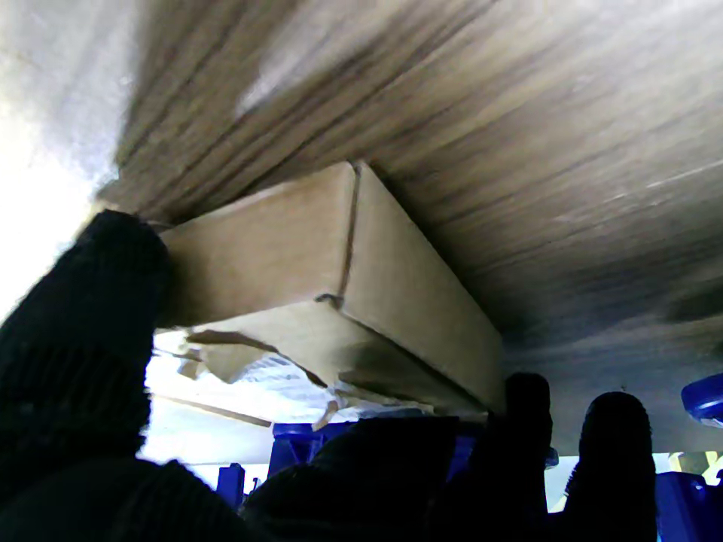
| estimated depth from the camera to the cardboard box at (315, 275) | 6.7 centimetres |
